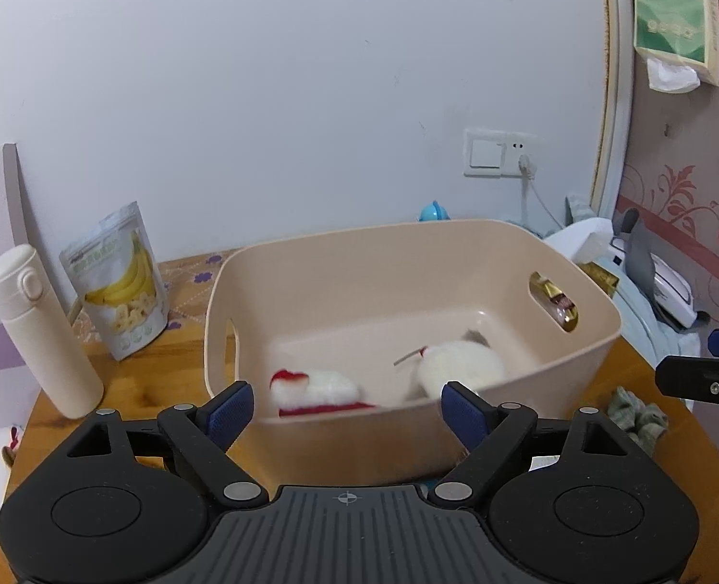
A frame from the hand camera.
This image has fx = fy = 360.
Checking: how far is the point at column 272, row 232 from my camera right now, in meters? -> 0.576 m
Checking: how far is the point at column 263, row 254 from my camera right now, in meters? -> 0.316 m
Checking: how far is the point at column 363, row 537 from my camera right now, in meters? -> 0.048 m
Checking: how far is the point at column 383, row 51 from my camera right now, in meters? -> 0.461 m
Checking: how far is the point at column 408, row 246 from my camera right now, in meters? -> 0.352 m
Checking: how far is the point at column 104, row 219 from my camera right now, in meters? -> 0.314 m
